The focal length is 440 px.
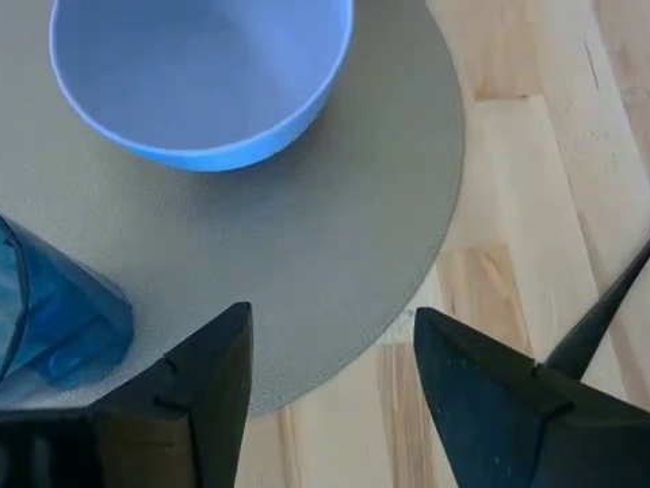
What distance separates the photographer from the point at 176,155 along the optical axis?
19.1 cm

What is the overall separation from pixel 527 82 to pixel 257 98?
0.17m

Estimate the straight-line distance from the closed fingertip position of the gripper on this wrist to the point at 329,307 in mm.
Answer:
143

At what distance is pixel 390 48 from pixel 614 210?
0.554 ft

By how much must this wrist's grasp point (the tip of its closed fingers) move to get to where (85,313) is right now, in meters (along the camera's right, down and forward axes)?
(-0.111, 0.011, 0.079)

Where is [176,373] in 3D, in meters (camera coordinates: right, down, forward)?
(-0.024, 0.021, 0.068)

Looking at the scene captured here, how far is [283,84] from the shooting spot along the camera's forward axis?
27.0 centimetres

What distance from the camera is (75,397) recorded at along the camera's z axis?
9.40 inches

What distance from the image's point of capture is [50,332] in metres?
0.16

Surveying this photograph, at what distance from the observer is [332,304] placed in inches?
9.92

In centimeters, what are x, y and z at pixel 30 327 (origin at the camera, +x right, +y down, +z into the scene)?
(-10.3, 2.9, 14.6)

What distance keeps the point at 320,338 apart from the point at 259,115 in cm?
14.0

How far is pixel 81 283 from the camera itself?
0.629 ft

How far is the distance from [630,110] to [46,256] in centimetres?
33.2

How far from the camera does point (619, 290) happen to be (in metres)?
0.25

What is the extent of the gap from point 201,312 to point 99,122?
0.11 meters

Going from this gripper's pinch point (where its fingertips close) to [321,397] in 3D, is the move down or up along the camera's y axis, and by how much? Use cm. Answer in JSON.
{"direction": "down", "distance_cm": 6.5}

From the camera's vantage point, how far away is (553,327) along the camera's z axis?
25.1cm

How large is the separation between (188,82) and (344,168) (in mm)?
109

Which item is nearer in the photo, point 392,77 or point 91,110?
point 91,110

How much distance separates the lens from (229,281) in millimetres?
254

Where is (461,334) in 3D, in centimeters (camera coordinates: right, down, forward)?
(2.8, 1.8, 9.1)

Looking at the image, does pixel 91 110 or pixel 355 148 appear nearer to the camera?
pixel 91 110

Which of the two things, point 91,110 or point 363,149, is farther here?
point 363,149

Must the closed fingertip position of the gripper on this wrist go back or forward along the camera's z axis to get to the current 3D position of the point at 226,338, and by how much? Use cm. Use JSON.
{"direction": "back", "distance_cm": 2.6}
